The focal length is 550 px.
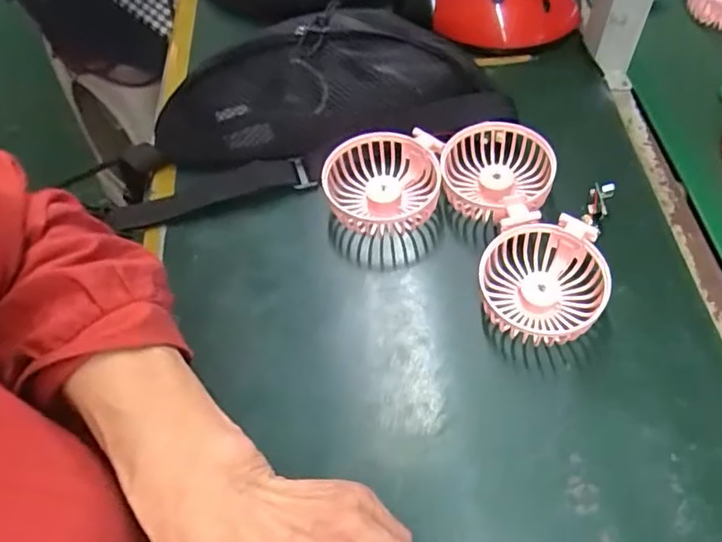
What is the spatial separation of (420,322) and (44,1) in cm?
85.3

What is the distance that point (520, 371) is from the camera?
0.362 metres

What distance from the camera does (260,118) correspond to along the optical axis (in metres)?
0.485

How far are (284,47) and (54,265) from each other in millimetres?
244

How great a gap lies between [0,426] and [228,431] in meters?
0.090

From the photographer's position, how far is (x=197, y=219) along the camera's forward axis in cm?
46.9

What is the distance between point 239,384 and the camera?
38.7cm

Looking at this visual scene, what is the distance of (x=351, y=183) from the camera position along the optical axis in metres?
0.460

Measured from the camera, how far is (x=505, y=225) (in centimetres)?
39.4

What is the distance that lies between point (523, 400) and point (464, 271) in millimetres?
109

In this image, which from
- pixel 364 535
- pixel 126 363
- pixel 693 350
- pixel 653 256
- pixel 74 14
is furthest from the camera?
pixel 74 14

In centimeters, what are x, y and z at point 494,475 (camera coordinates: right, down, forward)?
(8.3, 12.6, 32.3)

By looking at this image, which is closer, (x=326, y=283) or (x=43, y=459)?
(x=43, y=459)

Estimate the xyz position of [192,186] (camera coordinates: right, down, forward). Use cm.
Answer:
(-13.1, -6.6, 48.5)

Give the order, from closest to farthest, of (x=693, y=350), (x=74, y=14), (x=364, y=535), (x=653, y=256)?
1. (x=364, y=535)
2. (x=693, y=350)
3. (x=653, y=256)
4. (x=74, y=14)

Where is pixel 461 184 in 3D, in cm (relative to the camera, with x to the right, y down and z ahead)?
(8.6, -7.0, 45.0)

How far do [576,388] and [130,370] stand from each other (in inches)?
10.42

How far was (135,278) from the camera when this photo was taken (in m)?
0.341

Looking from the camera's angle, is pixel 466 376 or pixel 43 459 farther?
pixel 466 376

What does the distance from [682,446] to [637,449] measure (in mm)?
30

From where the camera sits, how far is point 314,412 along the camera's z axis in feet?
1.194

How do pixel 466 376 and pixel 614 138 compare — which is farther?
pixel 614 138

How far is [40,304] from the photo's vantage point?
31.5 centimetres
